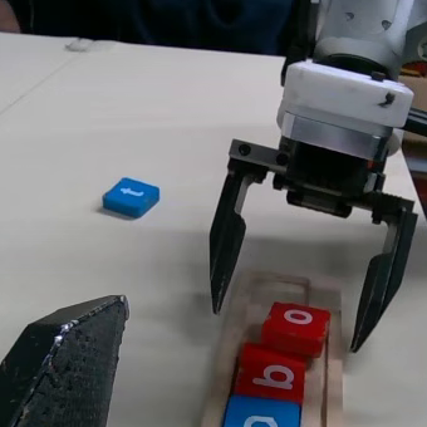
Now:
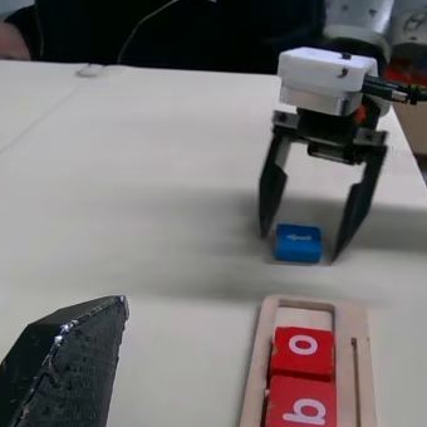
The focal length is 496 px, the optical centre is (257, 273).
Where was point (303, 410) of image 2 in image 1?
[272, 375]
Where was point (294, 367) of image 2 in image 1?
[266, 337]
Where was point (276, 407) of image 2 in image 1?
[246, 372]
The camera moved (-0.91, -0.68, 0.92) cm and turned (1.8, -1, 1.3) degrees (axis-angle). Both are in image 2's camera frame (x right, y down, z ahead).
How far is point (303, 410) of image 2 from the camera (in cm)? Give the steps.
In image 1: (272, 375)
Lens distortion: small
Without the rotation = (272, 375) rotated by (-1.8, 1, -1.3) degrees = (283, 391)
Disparity in x = 283 - 303 = -20 px
Pixels from centre = 283 - 257 = 26 px
Depth = (focal length * move right - pixels from centre * move ahead) / disparity = (496 * (-0.91) - 26 * 0.92) / (-20) = (-451.36 - 23.92) / (-20) = -475.28 / (-20) = 23.8 cm
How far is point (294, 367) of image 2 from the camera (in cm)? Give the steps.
In image 1: (266, 337)
Lens distortion: small
Without the rotation = (266, 337) rotated by (-1.8, 1, -1.3) degrees = (276, 353)
Disparity in x = 276 - 294 = -18 px
Pixels from centre = 276 - 257 = 19 px
Depth = (focal length * move right - pixels from centre * move ahead) / disparity = (496 * (-0.91) - 19 * 0.92) / (-18) = (-451.36 - 17.48) / (-18) = -468.84 / (-18) = 26.0 cm
